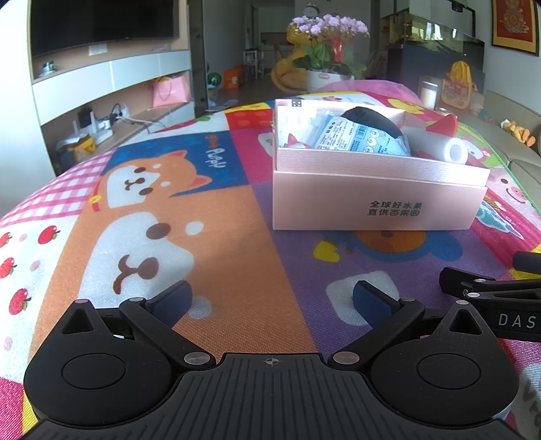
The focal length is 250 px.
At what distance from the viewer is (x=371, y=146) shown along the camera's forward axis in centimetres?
21.0

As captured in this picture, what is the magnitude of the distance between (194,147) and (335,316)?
1.005 ft

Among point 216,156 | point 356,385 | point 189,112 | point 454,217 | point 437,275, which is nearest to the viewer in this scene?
point 356,385

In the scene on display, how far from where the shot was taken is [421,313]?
7.8cm

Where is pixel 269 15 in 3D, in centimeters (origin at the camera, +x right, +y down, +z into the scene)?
(-3.8, -462.5, 421.2)

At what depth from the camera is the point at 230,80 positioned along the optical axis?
145.90 inches

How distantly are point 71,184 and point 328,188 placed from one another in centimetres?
32.7

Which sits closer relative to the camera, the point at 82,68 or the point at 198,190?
the point at 198,190

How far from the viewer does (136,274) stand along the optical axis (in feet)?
0.533

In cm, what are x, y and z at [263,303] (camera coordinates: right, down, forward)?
(-0.4, 4.8, 14.8)

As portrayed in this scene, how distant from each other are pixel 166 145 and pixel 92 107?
1.486m

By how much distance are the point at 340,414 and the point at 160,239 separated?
186mm

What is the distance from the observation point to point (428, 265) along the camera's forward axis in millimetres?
166

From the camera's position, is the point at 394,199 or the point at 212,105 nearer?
the point at 394,199

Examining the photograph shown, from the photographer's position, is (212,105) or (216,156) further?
(212,105)

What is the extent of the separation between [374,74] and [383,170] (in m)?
3.674

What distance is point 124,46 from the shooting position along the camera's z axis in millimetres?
1197

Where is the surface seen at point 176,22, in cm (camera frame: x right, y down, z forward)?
(-84.7, -178.7, 160.6)

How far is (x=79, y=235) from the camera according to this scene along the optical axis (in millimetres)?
194

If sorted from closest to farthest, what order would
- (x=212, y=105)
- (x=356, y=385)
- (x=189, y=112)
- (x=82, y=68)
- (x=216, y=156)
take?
(x=356, y=385), (x=216, y=156), (x=82, y=68), (x=189, y=112), (x=212, y=105)

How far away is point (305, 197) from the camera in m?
0.176

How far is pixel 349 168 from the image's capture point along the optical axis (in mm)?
162
